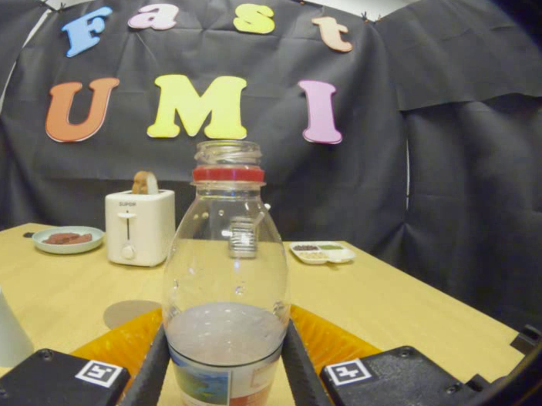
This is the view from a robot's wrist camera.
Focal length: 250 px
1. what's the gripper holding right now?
a clear plastic bottle
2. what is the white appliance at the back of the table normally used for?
it's normally used for toasting bread.
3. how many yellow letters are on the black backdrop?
there are two yellow letters.
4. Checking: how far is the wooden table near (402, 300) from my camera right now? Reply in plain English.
It's 38.3 centimeters away.
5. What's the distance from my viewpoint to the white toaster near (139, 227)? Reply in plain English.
The camera is 44.5 centimeters from the white toaster near (139, 227).
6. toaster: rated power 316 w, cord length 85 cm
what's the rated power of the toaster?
the toaster's rated power is 316 w.
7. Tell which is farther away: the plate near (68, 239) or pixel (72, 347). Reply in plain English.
The farther one is the plate near (68, 239).
